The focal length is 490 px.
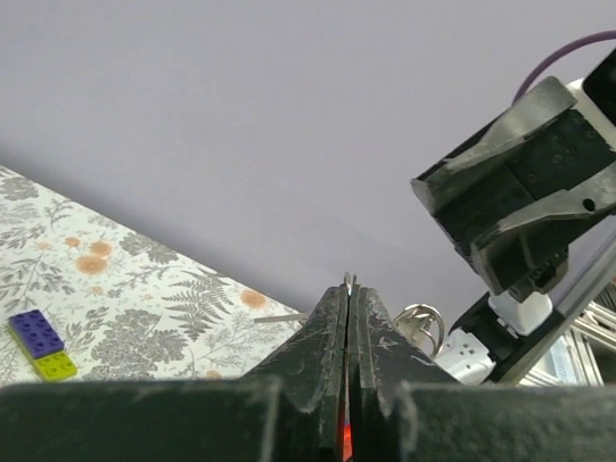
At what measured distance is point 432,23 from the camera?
0.600 meters

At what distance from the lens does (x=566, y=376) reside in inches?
36.89

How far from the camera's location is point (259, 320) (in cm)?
75.8

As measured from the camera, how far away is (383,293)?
781 millimetres

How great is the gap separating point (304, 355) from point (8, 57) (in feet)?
2.838

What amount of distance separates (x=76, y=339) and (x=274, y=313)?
0.279m

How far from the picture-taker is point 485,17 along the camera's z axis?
0.580 metres

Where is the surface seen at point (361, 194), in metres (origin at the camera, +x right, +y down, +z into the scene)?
(0.081, -0.054, 0.719)

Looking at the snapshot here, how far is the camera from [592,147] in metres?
0.253

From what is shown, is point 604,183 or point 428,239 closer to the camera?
point 604,183

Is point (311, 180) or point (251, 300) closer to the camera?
point (311, 180)

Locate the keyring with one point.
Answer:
(420, 324)

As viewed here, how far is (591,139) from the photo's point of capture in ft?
0.832

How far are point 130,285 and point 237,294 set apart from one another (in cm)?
15.6

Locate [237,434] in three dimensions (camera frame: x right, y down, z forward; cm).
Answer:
(-0.4, 1.3, 3.2)

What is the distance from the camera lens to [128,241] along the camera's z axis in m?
0.798

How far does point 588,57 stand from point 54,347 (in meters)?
0.715

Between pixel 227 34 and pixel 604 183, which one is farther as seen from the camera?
pixel 227 34
